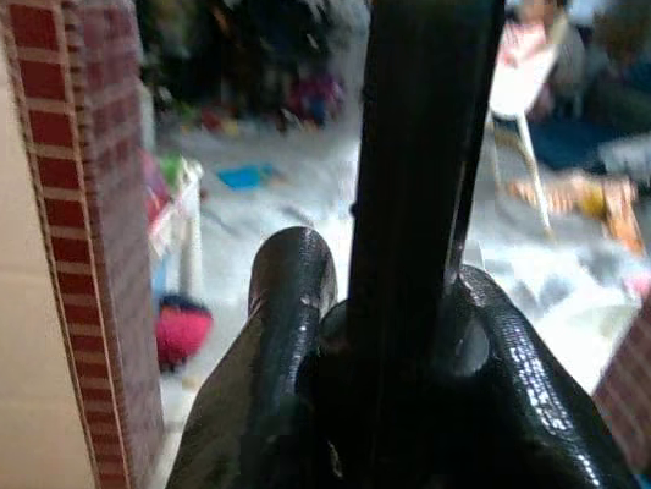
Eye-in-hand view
- Please identify which of pixel [152, 340] and pixel [47, 48] is nearest the camera. Answer in JSON.
- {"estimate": "pixel [47, 48]"}
- Relative to pixel [83, 301], how far back does pixel [122, 440] sit, in inches? Answer in JSON.
- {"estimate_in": 5.5}
- Depth estimate for pixel [189, 225], please. (Unit: inches) Answer in JSON.
- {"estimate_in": 49.2}
- i need the depth for pixel [45, 62]
(Unit: inches) Answer in JSON.
- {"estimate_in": 19.4}
- So is pixel [64, 422] further from the camera than 20 in, would you say? Answer in JSON.
- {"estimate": true}
